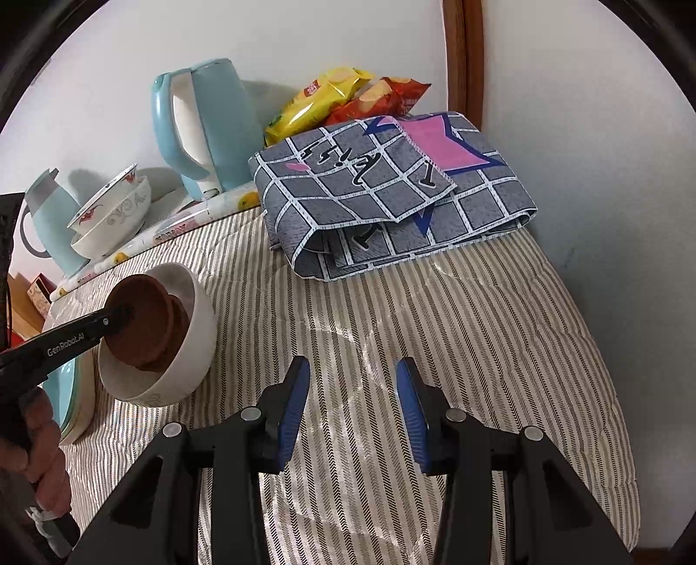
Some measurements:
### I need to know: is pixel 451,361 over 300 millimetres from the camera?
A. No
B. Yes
A.

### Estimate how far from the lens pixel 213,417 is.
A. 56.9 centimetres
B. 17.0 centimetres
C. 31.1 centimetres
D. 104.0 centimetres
B.

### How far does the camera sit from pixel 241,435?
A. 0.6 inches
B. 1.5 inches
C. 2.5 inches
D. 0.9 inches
C.

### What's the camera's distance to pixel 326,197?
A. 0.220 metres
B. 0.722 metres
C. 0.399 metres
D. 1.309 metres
A.

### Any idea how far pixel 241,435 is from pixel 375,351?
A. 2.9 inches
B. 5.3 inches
B.

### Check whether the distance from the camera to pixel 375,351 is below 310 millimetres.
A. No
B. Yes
B.

